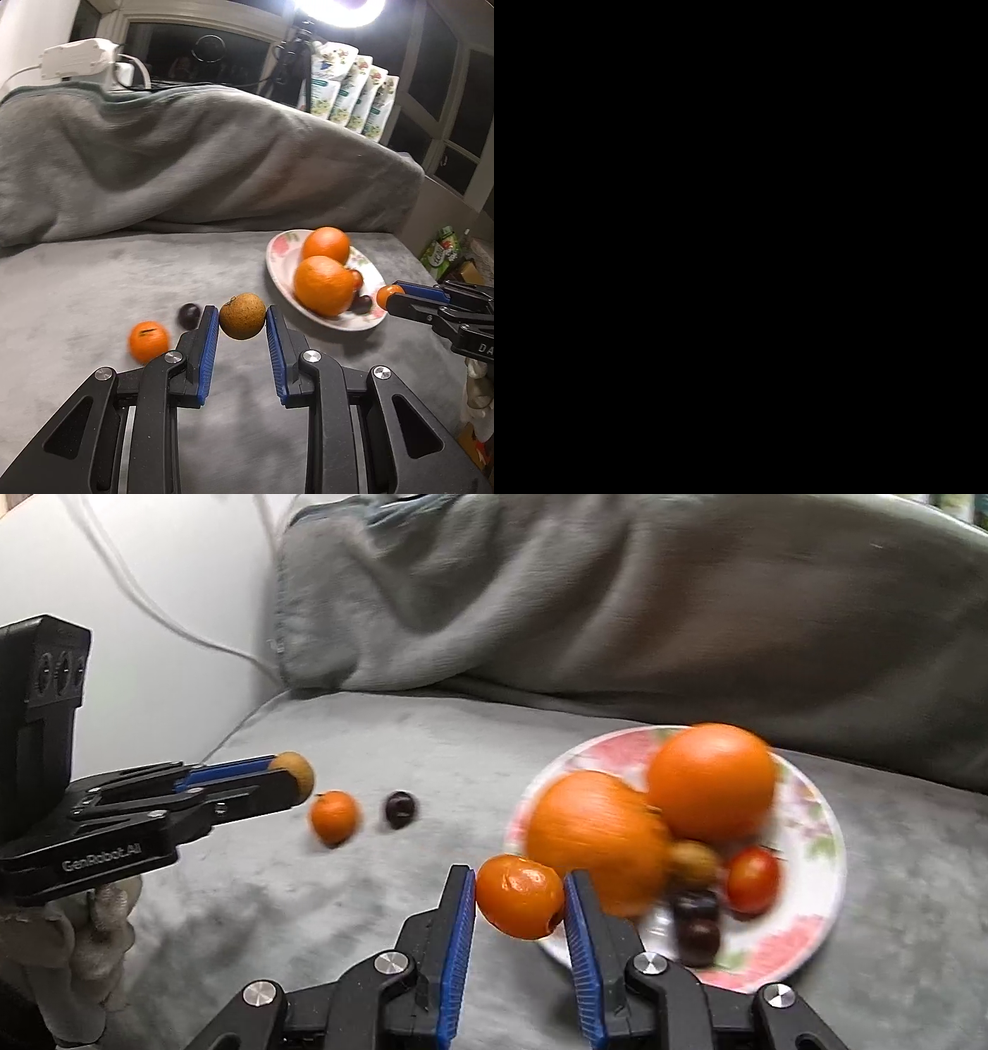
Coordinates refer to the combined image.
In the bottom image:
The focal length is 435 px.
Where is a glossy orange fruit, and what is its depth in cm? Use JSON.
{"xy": [518, 894], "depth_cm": 12.3}
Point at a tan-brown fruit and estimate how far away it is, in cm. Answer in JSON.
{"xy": [693, 864], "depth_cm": 19.5}
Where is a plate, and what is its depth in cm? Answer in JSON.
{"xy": [817, 819], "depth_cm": 19.4}
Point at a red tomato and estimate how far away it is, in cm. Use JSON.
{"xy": [753, 881], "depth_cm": 17.9}
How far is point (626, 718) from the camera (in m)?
0.337
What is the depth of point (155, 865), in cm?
11.0
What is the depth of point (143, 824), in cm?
10.6
